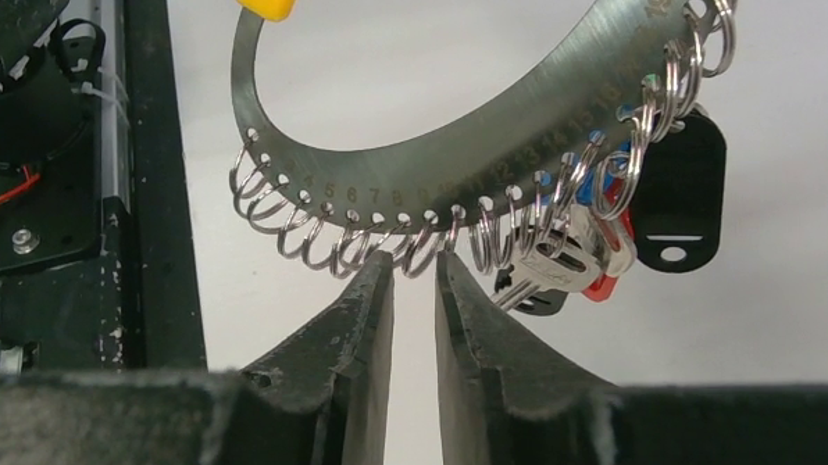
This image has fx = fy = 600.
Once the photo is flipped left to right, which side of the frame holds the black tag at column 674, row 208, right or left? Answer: left
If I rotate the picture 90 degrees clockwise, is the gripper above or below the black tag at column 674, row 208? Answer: above
